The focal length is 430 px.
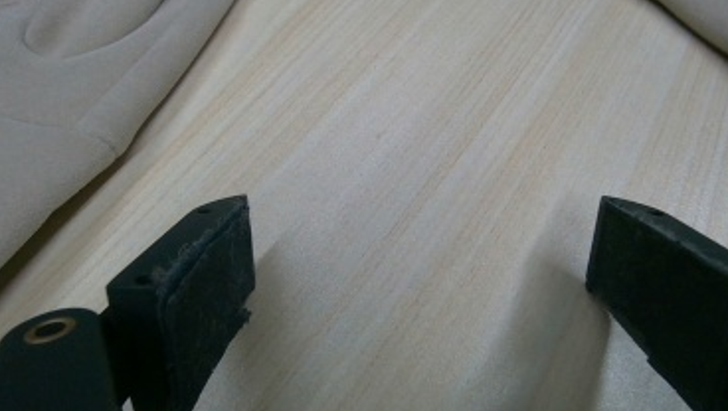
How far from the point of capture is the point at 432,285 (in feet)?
0.347

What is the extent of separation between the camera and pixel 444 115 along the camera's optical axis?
0.419 feet

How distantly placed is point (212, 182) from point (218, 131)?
1.7 cm

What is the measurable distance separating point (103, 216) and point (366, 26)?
0.099 m

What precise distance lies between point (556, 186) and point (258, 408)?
0.093 metres

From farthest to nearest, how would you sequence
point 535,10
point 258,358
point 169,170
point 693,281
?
point 535,10, point 169,170, point 258,358, point 693,281

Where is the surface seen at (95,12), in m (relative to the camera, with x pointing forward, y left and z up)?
(0.151, 0.093, 0.067)

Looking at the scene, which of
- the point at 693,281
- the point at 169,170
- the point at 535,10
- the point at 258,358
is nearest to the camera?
the point at 693,281

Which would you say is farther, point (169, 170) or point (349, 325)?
point (169, 170)

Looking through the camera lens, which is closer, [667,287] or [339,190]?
[667,287]

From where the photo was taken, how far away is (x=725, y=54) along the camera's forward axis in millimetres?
135

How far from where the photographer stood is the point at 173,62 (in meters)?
0.138

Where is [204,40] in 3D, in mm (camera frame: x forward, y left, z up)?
(143, 53, 55)

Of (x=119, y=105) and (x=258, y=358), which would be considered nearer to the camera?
(x=258, y=358)

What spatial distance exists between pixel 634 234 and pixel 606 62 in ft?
0.278

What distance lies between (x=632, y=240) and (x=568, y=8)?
106mm

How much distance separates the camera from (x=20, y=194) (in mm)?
114

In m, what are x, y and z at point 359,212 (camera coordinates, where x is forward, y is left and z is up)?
(0.115, 0.001, -0.002)

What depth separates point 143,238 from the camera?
0.114m

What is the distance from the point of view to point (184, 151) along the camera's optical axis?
0.411 ft

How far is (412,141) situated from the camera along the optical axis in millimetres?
124

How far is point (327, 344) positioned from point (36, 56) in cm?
13.3

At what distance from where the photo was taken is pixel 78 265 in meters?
0.111
